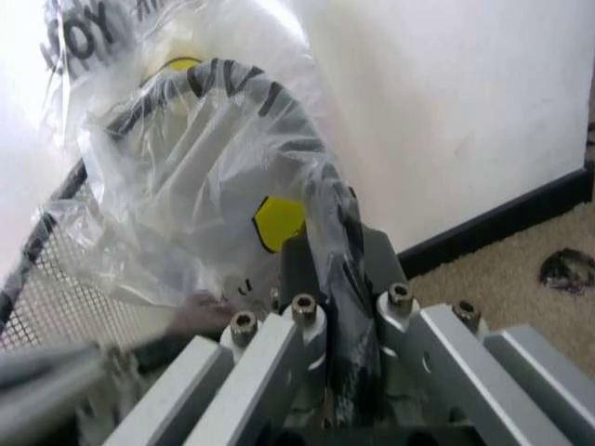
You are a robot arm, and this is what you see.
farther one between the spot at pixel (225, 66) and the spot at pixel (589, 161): spot at pixel (589, 161)
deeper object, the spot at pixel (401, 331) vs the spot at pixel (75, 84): spot at pixel (75, 84)
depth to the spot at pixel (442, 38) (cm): 37.4
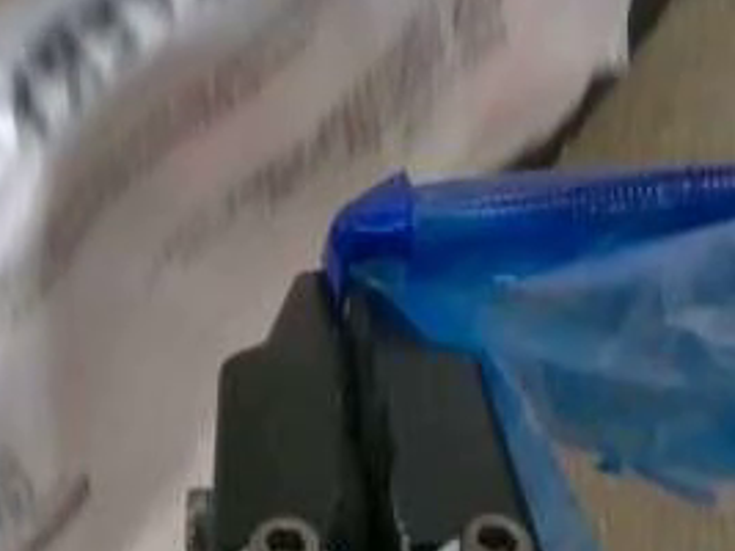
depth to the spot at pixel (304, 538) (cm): 9.2
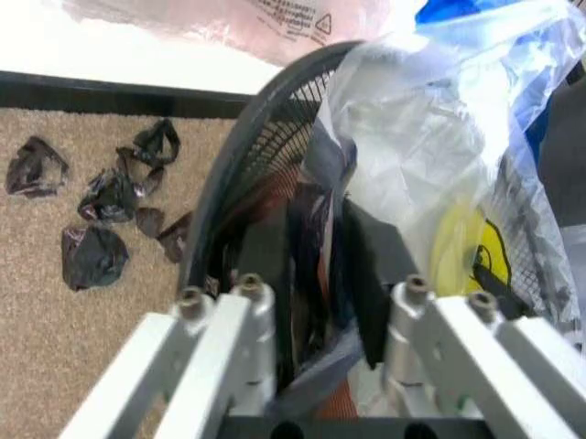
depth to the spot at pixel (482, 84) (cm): 16.8
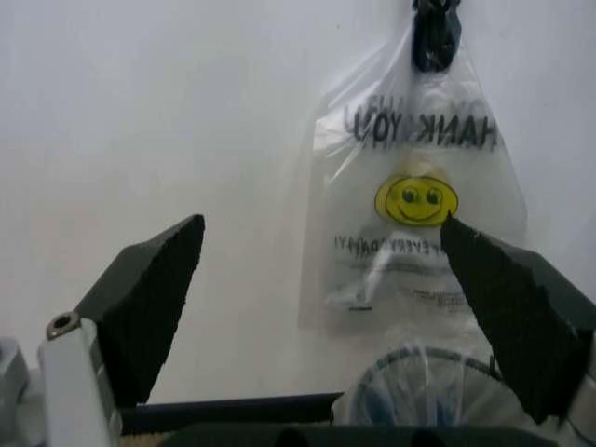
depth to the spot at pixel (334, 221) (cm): 45.2
